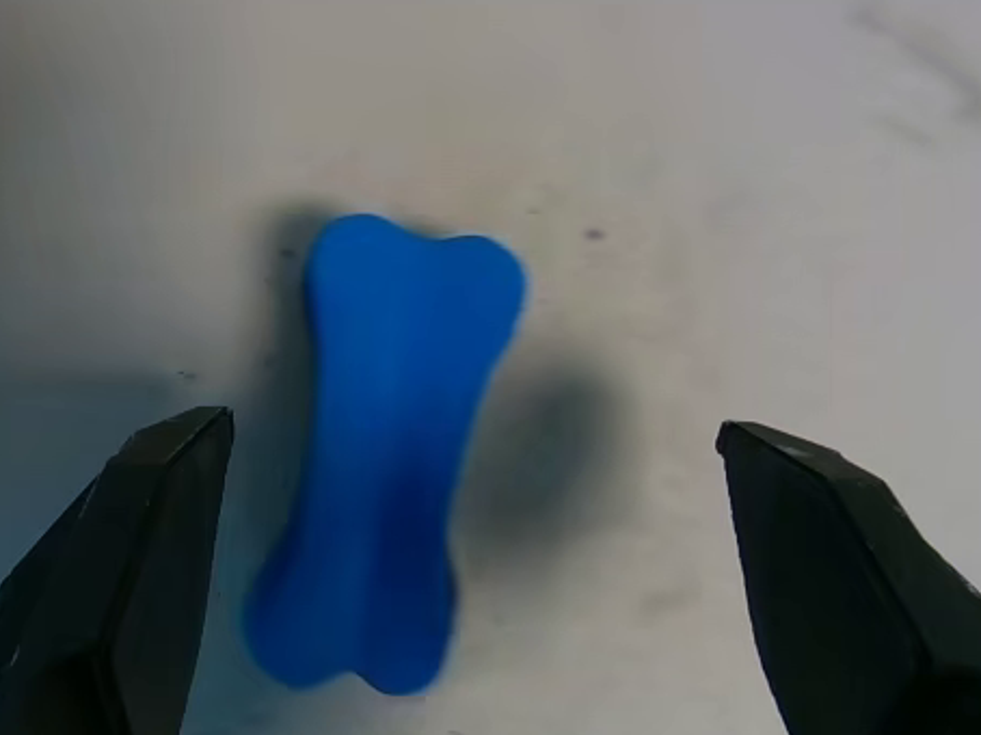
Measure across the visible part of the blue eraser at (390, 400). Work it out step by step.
True span ≈ 7.1 cm
Edges: (336, 674), (424, 233)
Span in pixels = sqrt((424 - 336)^2 + (674 - 233)^2) = 450 px
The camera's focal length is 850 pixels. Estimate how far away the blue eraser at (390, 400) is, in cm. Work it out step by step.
Depth = focal length * true span / span in pixels = 850 * 7.1 / 450 = 13.4 cm
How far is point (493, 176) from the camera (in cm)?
14.6
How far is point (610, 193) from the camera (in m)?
0.15
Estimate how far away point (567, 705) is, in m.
0.14
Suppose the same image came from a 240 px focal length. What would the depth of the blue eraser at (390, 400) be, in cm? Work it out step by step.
Depth = focal length * true span / span in pixels = 240 * 7.1 / 450 = 3.8 cm
